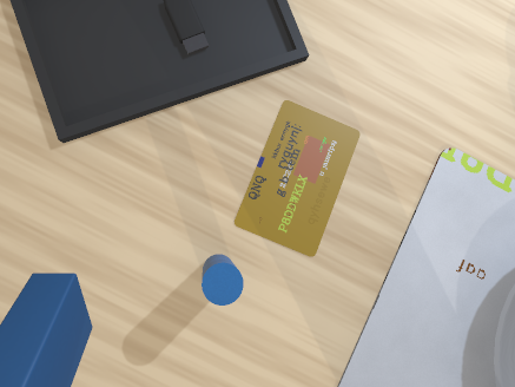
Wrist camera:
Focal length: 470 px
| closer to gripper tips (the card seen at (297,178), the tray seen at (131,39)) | The card. |
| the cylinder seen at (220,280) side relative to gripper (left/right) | Left. |
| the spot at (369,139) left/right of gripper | Right. |
